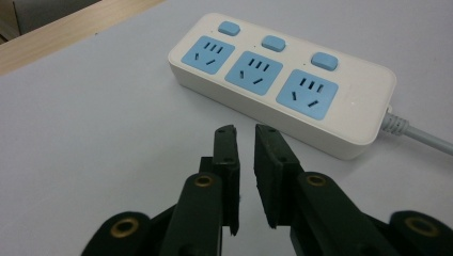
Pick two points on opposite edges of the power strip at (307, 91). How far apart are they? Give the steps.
True span ≈ 16.5 cm
Endpoints: (178, 43), (382, 120)
Span in the image = √((382 − 178)² + (120 − 43)²) = 218 px
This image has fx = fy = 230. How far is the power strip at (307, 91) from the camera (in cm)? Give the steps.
Depth = focal length × true span ÷ span in the image = 230 × 16.5 ÷ 218 = 17.4 cm
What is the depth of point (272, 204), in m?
0.08
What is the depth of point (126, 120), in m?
0.20
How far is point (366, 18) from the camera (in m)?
0.23
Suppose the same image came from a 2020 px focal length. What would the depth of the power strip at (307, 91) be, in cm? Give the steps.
Depth = focal length × true span ÷ span in the image = 2020 × 16.5 ÷ 218 = 152.9 cm
